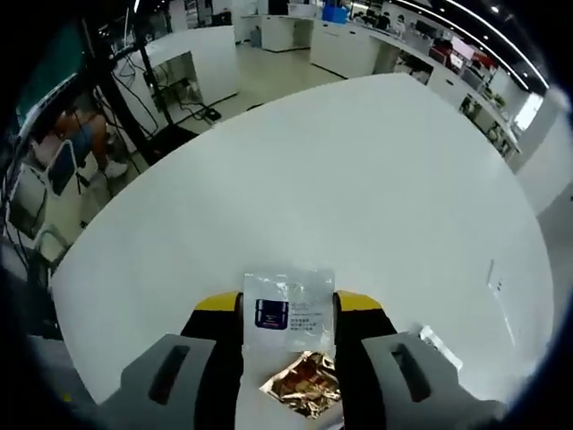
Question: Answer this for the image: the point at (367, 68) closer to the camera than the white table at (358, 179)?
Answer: No.

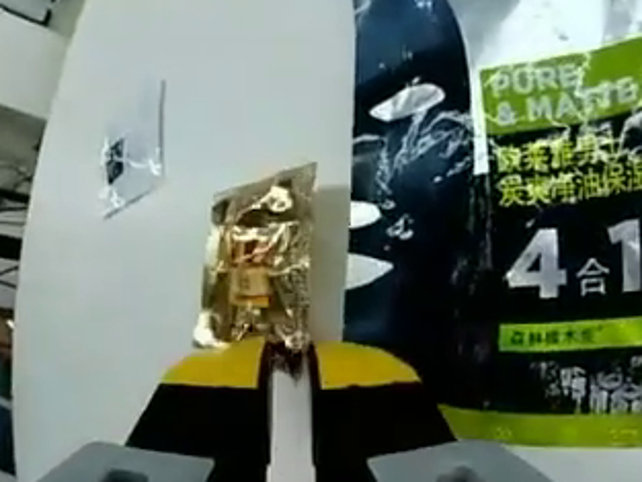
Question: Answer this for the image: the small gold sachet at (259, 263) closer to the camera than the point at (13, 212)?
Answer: Yes.

